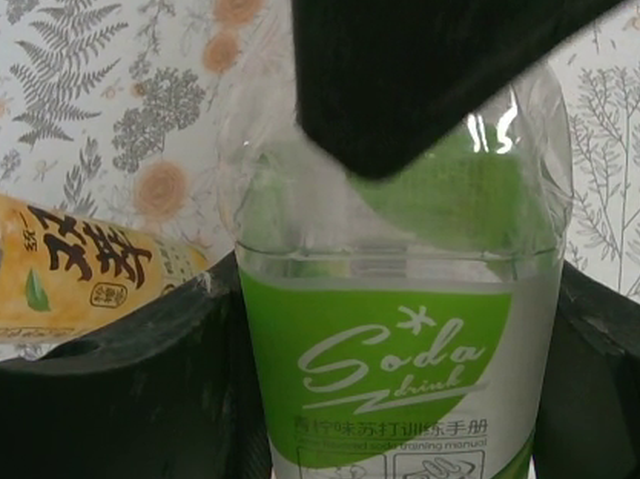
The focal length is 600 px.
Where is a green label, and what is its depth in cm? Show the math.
Location: (367, 366)
Edge pixels: (259, 368), (487, 385)
Apparent size = sqrt((487 - 259)**2 + (385 - 368)**2) = 229 px
Actual size ~ 3.6 cm
Distance from the camera = focal length * actual size / apparent size = 600 * 3.6 / 229 = 9.4 cm
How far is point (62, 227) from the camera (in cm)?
26.0
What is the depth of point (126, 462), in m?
0.061
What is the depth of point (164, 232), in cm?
40.4
